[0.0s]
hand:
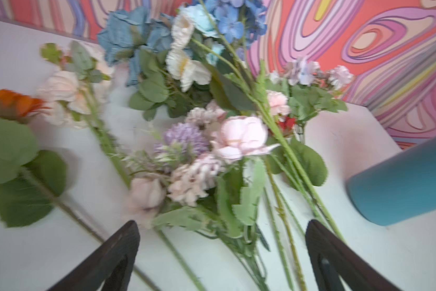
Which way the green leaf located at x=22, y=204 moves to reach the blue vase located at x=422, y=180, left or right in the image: right.
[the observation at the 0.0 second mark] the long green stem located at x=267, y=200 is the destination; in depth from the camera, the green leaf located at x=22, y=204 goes farther
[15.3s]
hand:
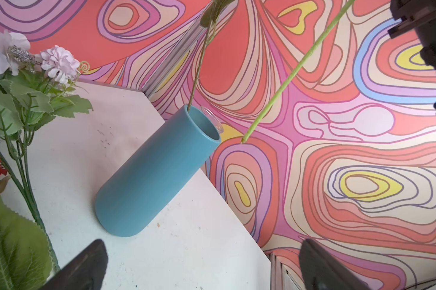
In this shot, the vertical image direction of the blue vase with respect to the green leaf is up.
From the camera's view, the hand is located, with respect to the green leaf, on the right.
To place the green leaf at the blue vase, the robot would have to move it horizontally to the right in the image.
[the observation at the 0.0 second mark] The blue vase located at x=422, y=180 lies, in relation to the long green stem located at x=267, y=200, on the right side of it in the image.
